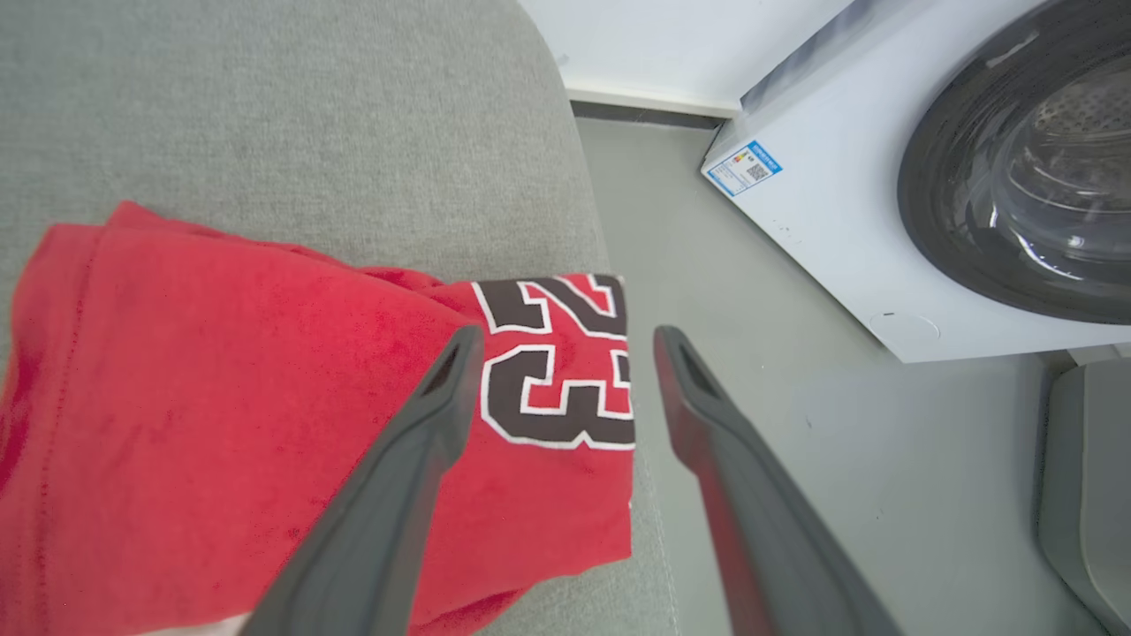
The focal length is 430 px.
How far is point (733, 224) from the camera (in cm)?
79.2
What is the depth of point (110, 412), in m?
0.117
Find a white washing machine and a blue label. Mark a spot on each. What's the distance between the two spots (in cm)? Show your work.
White washing machine: pixel (839, 230), depth ≈ 73.2 cm
Blue label: pixel (745, 167), depth ≈ 72.8 cm
Gap in the image plane ≈ 19.5 cm
Depth gap = 73.2 − 72.8 = 0.4 cm
Total distance = √(gap in the image plane² + depth gap²) = √(19.5² + 0.4²) = 19.5 cm
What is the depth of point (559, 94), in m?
0.271
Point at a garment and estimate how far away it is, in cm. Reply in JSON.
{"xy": [221, 370], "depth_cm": 13.1}
